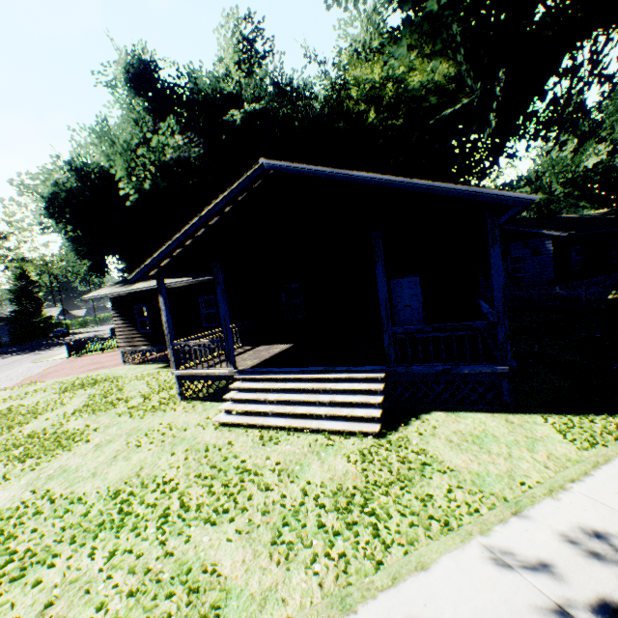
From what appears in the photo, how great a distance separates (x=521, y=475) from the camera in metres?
4.87

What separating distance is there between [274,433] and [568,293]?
1952 cm

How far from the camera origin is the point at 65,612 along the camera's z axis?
3633 millimetres

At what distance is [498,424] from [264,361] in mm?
7043

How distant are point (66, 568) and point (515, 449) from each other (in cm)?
726

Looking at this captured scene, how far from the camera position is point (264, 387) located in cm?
862

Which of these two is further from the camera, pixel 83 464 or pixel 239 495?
pixel 83 464

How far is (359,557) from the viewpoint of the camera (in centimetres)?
383

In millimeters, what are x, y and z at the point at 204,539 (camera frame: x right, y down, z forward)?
(-1494, 3284, 4406)

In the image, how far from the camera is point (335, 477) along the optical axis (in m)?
5.45

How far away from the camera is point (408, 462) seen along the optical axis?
18.3ft

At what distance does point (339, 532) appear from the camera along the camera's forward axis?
4.20m

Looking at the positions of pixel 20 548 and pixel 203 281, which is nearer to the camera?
pixel 20 548

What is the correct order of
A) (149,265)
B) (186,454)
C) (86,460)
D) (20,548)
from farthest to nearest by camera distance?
1. (149,265)
2. (86,460)
3. (186,454)
4. (20,548)

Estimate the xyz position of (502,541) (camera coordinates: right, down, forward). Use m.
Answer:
(2.30, 2.76, 3.68)

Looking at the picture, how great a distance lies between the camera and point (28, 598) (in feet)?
12.8

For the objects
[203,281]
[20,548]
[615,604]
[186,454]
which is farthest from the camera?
[203,281]

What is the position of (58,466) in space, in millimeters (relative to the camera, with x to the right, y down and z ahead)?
(-5873, 3700, 7242)

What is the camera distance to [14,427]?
34.2ft

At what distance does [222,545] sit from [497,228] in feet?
24.8

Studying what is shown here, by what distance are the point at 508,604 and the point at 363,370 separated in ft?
17.0

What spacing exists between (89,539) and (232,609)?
290cm

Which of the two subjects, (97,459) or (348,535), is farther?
(97,459)
